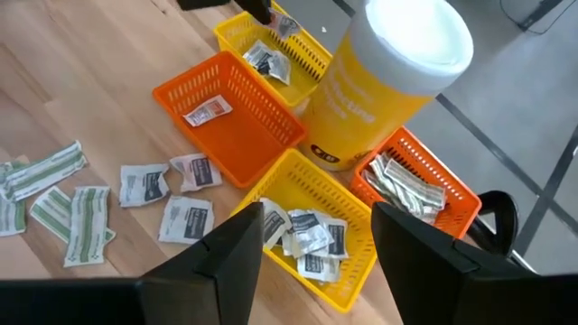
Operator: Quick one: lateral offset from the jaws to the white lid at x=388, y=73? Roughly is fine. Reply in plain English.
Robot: Maybe 6 centimeters to the right.
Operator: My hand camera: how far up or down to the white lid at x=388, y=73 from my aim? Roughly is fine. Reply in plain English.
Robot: Looks like 4 centimeters up.
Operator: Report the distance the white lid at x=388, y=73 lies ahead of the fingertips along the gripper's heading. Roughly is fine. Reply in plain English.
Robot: 15 centimeters.
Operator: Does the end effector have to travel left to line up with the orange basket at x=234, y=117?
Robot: yes
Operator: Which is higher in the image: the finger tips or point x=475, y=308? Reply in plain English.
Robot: The finger tips are higher in the image.
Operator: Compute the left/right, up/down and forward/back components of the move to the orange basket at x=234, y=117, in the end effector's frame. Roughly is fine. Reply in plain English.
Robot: Go 9 centimeters to the left, 3 centimeters down and 30 centimeters forward.
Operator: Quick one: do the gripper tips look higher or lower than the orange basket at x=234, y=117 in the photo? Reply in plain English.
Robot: The gripper tips are lower in the photo.
